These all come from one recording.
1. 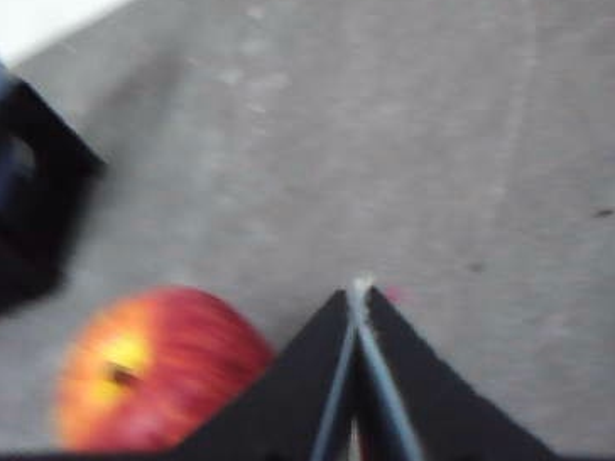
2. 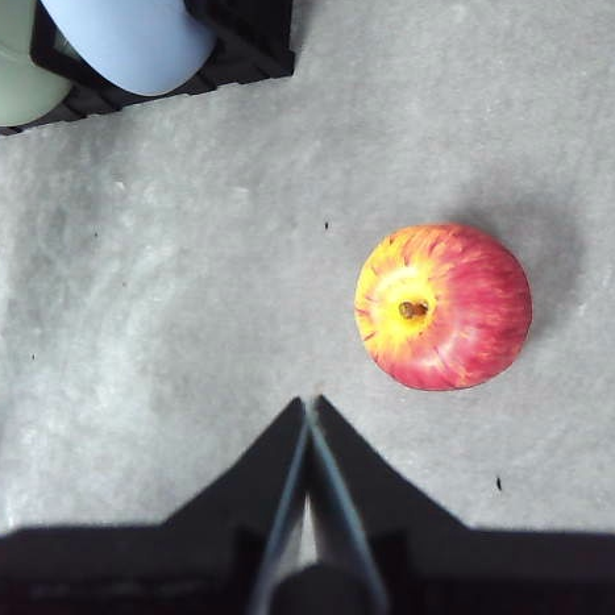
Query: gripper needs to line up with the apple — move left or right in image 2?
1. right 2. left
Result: 1.
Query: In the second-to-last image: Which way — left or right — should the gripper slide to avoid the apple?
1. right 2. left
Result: 1.
